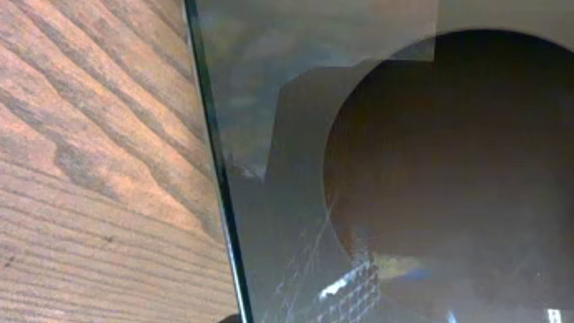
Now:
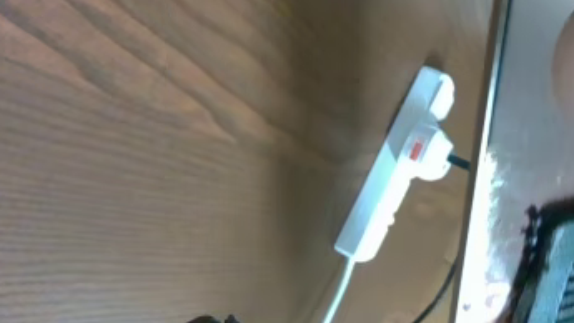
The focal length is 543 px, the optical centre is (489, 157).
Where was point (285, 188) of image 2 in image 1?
hidden
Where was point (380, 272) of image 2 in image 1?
out of view
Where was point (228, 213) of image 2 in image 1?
out of view
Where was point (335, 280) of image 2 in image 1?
out of view
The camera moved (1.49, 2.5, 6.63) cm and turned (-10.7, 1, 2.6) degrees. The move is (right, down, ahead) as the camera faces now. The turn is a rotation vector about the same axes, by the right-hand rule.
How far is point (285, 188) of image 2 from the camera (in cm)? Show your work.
Match in image 1: hidden, so can't triangulate
Depth ≈ 41.1 cm
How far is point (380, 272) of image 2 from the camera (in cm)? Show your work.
Match in image 1: out of view, so can't triangulate
Depth ≈ 69.0 cm
